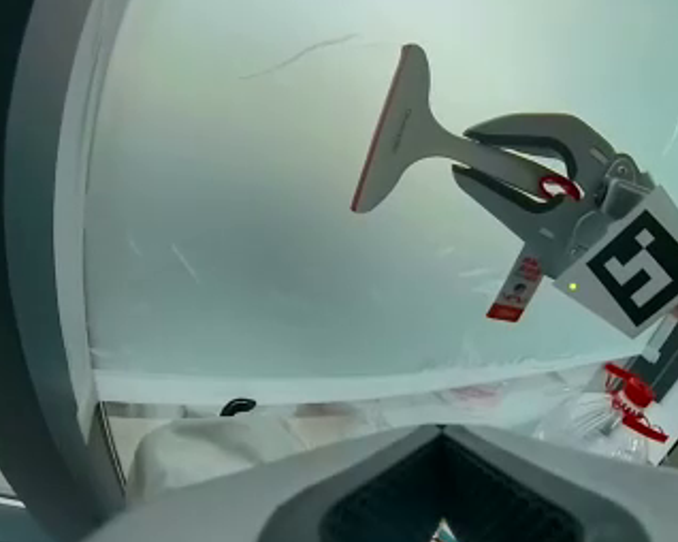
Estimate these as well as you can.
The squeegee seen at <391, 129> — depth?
Roughly 0.249 meters
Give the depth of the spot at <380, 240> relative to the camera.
Roughly 0.341 meters
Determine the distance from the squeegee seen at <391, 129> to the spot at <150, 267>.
Roughly 0.246 meters
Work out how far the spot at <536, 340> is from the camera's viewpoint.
Roughly 0.538 meters
